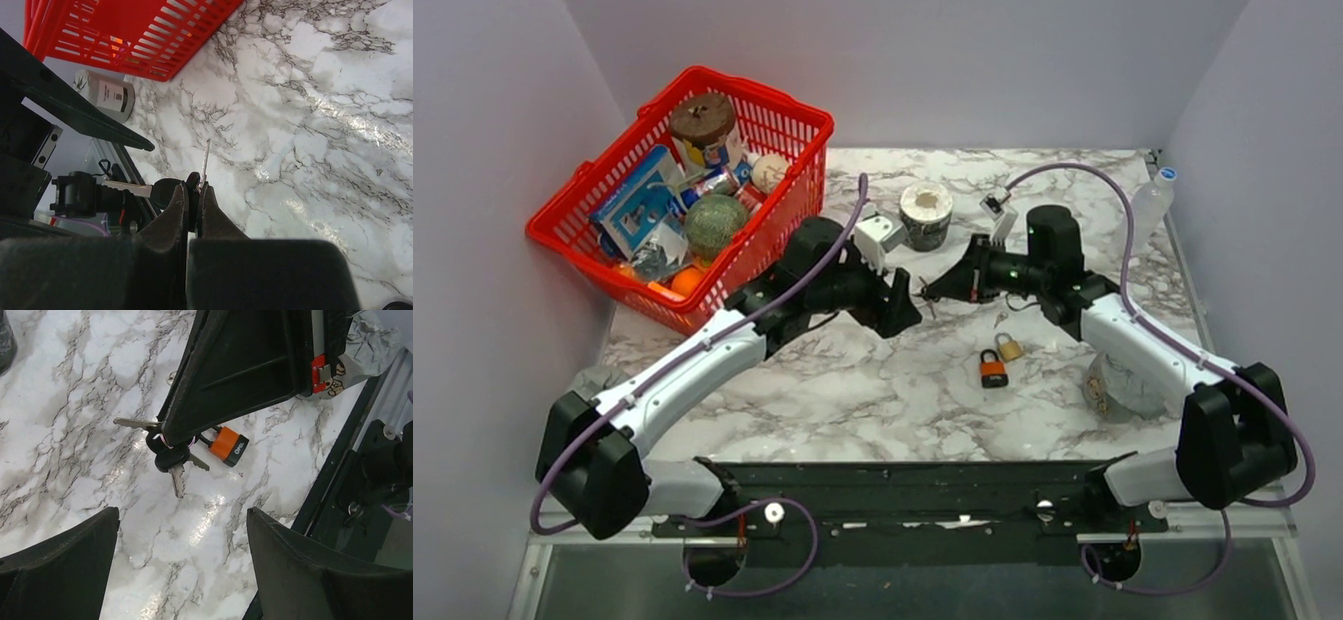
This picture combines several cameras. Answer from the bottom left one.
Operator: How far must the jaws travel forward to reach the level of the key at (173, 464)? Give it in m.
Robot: 0.025
